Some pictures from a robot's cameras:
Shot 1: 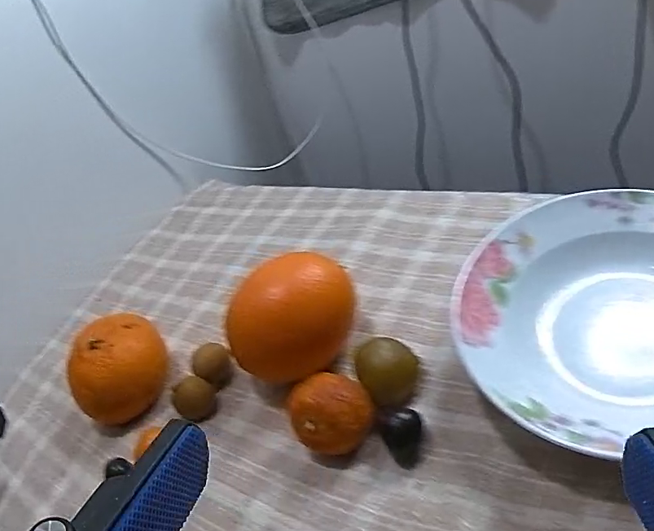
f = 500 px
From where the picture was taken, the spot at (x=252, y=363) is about 25.8 centimeters away.
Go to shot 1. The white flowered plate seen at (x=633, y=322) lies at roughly 22.0 centimeters from the camera.
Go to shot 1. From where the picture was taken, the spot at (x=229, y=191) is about 50.5 centimeters away.
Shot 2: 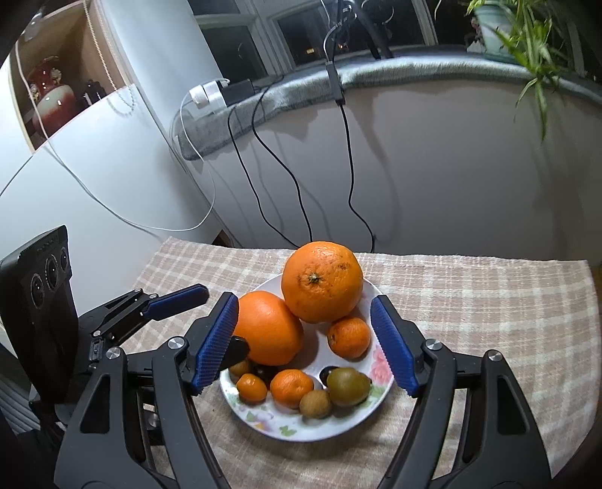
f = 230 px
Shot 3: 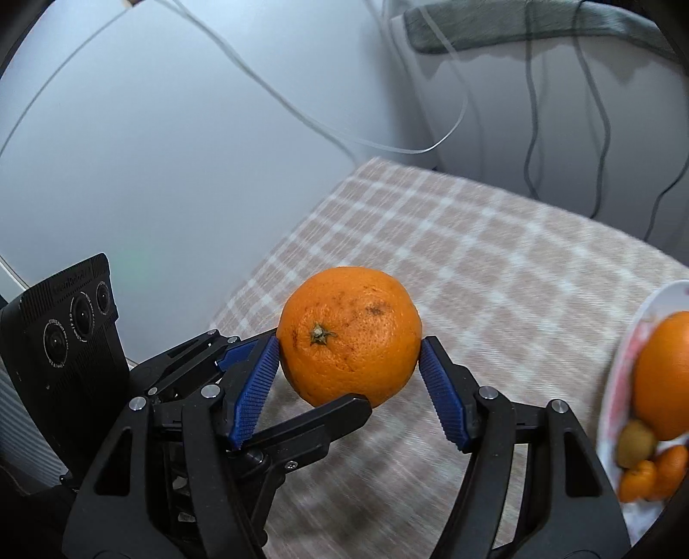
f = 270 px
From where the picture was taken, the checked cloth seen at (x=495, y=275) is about 18.4 centimeters away.
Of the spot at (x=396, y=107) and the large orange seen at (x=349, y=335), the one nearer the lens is the large orange seen at (x=349, y=335).
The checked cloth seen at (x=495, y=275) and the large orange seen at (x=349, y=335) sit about 14.3 centimeters from each other.
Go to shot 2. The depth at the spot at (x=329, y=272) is 17.9 centimeters.
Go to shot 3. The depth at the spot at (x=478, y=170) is 43.5 centimeters.
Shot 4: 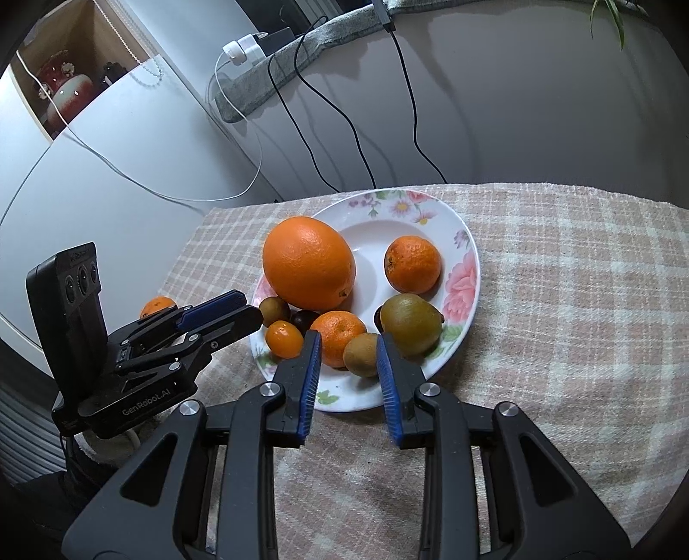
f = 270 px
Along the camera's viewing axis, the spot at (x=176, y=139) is 43.1 centimeters out.
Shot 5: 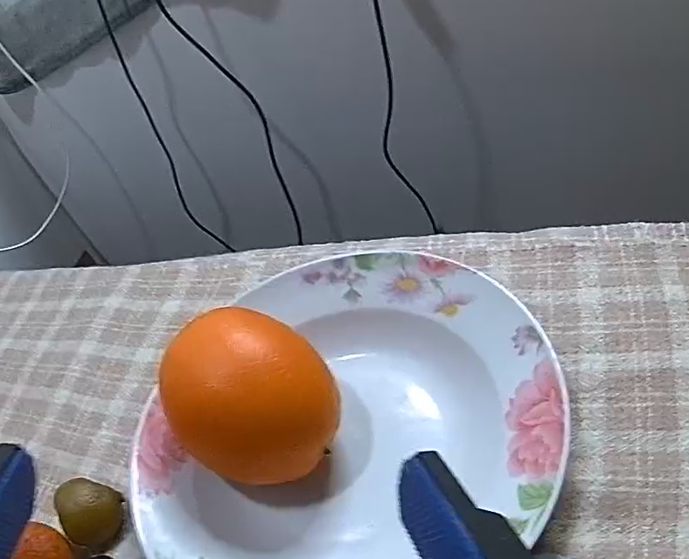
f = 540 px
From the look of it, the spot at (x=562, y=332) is 23.8 centimeters from the camera.
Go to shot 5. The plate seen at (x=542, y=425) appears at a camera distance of 18.0 centimeters.
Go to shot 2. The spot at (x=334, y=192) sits 45.2 centimeters from the camera.
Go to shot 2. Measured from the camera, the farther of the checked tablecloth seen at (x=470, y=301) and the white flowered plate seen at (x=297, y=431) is the checked tablecloth.
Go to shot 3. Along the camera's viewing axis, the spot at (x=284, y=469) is 7.1 centimeters out.
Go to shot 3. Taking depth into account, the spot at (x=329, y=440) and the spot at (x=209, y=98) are 32.4 centimeters apart.
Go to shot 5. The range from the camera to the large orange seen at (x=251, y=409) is 18.3 centimeters.
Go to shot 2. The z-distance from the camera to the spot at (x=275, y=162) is 44.7 centimeters.
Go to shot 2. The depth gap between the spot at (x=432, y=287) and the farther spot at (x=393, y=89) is 4.8 centimeters.
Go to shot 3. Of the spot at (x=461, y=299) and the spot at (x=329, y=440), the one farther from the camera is the spot at (x=461, y=299).
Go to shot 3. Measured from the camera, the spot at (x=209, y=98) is 22.0 centimeters away.
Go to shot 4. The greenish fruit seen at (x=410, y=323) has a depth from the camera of 12.7 centimeters.
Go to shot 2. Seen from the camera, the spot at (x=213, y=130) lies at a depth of 42.4 centimeters.
